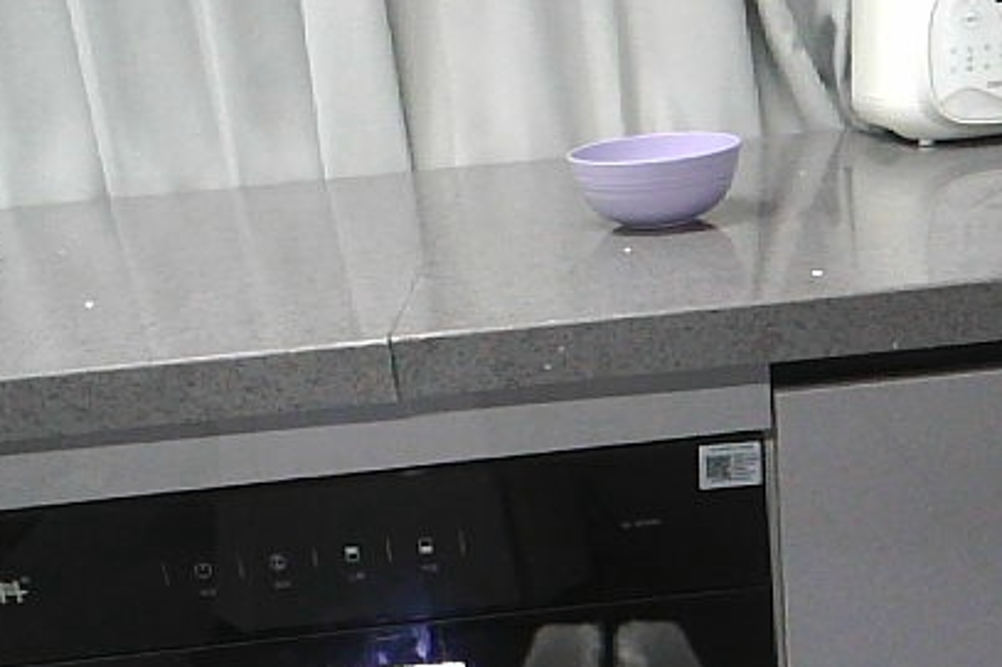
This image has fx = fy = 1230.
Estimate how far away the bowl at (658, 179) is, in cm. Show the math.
Physical size ≈ 11.4 cm
Edges: (579, 185), (731, 175)
Apparent size = √((731 - 579)² + (185 - 175)²) = 152 px
Depth = focal length × physical size / apparent size = 1230 × 11.4 / 152 = 92.2 cm
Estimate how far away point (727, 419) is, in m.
0.776
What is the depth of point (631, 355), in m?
0.741
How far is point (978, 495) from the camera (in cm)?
79.5
